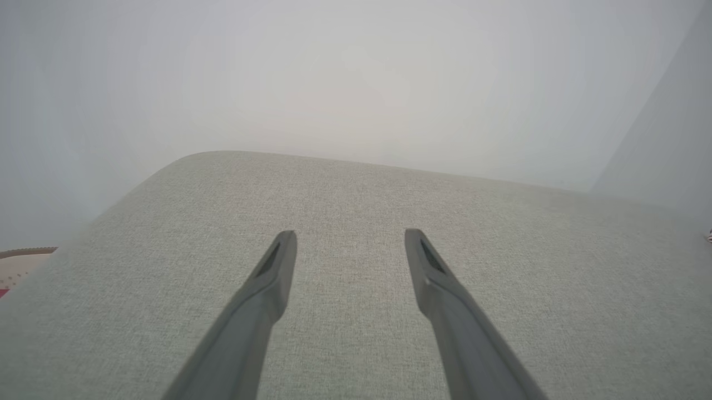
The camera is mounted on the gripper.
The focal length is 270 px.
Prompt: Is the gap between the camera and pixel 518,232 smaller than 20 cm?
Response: no

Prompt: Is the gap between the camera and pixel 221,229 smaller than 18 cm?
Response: no

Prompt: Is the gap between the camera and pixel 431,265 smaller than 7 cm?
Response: no

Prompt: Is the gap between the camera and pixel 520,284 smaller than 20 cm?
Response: no

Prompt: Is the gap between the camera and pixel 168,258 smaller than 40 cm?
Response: yes

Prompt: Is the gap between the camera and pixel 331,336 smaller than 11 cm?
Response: no

